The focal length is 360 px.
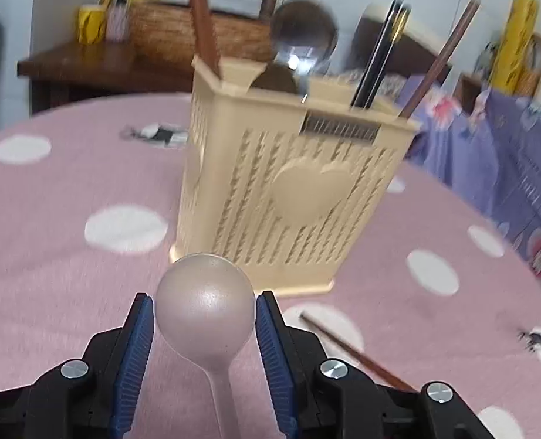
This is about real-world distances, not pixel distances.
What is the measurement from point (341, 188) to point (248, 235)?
0.066 m

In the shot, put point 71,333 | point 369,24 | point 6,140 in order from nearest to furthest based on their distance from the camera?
point 71,333 < point 6,140 < point 369,24

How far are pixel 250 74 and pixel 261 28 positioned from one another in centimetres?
55.2

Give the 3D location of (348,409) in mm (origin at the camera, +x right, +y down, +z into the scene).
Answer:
(18, 39, 66)

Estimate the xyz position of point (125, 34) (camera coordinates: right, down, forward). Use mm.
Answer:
(-391, -530, 863)

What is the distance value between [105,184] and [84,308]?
0.512 ft

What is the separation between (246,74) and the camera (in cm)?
22.3

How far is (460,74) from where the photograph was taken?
1.124 m

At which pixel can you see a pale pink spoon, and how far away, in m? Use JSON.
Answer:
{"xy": [205, 295], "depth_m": 0.116}

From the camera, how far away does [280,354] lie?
8.9 centimetres

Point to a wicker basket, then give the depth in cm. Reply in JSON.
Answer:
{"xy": [169, 34], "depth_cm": 64.3}

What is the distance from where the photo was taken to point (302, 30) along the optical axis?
0.219m

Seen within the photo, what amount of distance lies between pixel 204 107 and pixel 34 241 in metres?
0.180

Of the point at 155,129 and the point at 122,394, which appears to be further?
the point at 155,129

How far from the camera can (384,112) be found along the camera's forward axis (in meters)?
0.249

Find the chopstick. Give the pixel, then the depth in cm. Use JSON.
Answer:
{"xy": [351, 351], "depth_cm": 25.4}

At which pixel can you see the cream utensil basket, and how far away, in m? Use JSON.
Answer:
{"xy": [293, 181], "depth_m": 0.206}

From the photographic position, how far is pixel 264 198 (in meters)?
0.209

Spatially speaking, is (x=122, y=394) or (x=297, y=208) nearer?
(x=122, y=394)

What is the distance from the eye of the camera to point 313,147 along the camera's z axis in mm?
196

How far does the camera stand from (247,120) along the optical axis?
0.172 m
